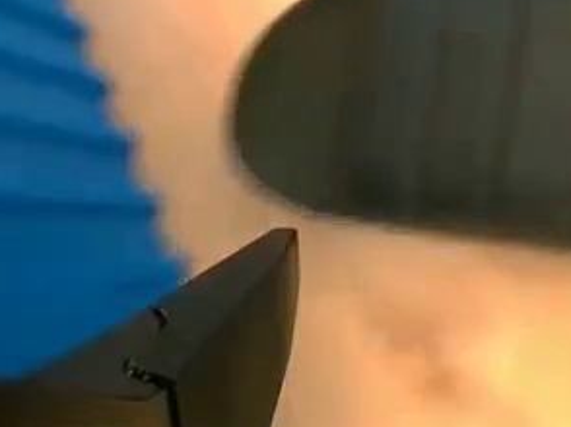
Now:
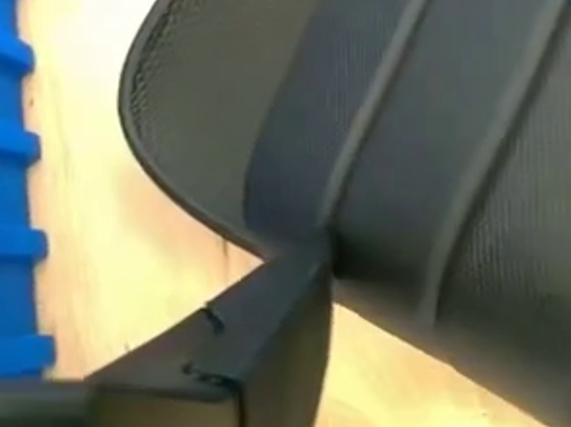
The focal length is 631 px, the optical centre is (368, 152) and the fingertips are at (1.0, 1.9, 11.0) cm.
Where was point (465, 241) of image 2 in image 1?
[493, 179]
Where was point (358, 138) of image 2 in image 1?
[424, 140]
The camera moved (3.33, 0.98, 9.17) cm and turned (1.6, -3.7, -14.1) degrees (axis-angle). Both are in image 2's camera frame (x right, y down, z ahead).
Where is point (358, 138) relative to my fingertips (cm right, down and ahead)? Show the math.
Same point in image 1: (424, 140)
Lens distortion: small
With the camera's turn undone = (424, 140) rotated by (-1.6, 3.7, 14.1) degrees = (464, 177)
Shift in x = 464 - 358 = 106 px
Pixels from centre = 464 - 368 = 96 px
Depth = (focal length * move right - pixels from centre * move ahead) / shift = (631 * 3.33 - 96 * 9.17) / 106 = (2101.23 - 880.32) / 106 = 1220.91 / 106 = 11.5 cm
Right of the camera = (x - centre x) * depth / focal length = (358 - 368) * 11.5 / 631 = -0.2 cm
Down from the camera = (y - centre y) * depth / focal length = (138 - 152) * 11.5 / 631 = -0.3 cm
Offset = (right, down, depth) - fingertips = (-0.2, -0.3, 11.5) - (1.0, 1.9, 11.0) = (-1.2, -2.2, 0.5) cm
Between the fingers? no
